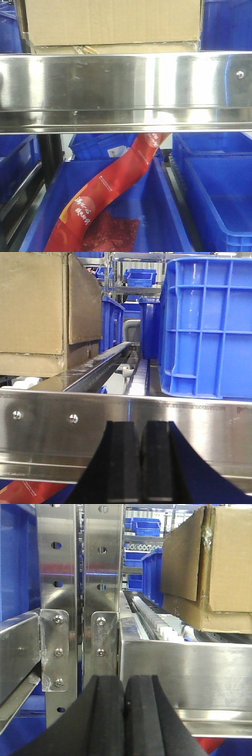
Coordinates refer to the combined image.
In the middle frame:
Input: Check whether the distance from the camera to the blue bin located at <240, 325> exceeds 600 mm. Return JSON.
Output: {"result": false}
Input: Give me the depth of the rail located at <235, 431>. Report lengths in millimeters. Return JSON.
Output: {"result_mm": 259}
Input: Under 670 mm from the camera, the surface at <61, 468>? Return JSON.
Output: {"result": true}
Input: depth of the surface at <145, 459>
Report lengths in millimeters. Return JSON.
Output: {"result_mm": 89}
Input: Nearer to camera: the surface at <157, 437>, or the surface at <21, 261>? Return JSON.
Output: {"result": "surface at <157, 437>"}
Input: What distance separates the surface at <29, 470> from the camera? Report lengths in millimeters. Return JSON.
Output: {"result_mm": 275}
